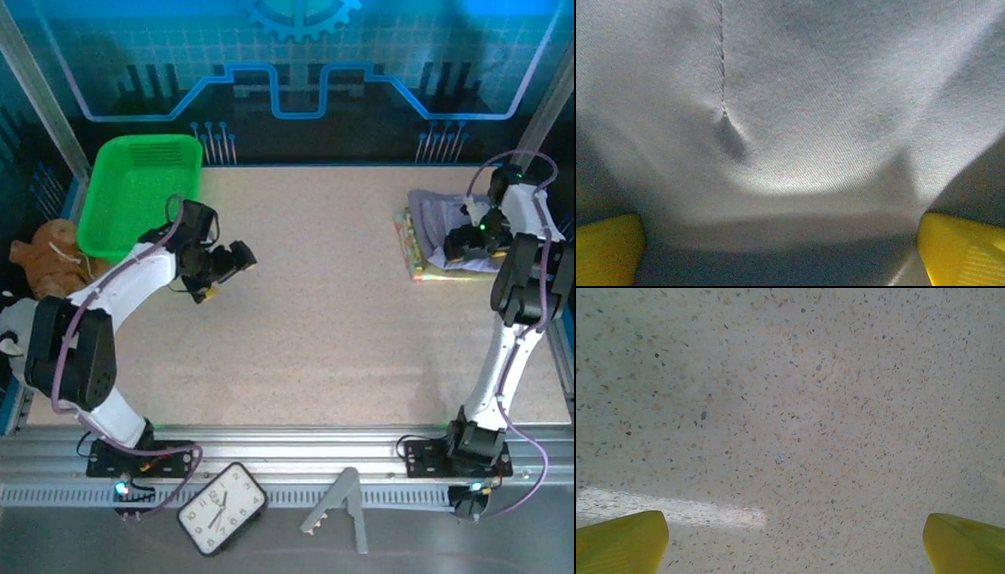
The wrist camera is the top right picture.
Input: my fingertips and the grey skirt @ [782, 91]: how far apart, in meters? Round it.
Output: 0.05
